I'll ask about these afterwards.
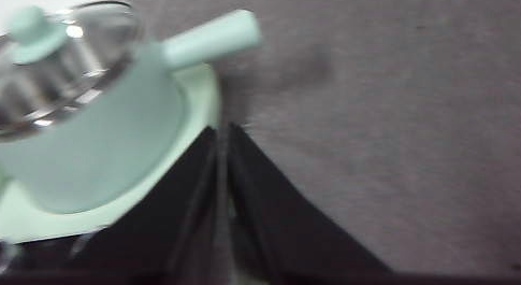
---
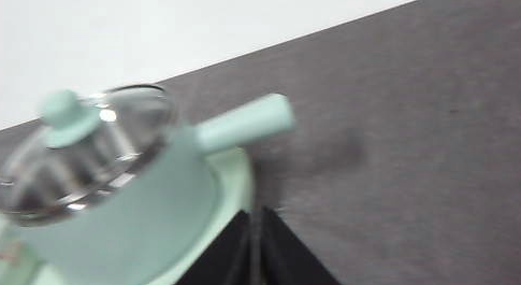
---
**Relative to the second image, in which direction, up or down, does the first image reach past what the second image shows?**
Down

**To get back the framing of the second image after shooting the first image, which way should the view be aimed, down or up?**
Up

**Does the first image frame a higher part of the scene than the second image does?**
No

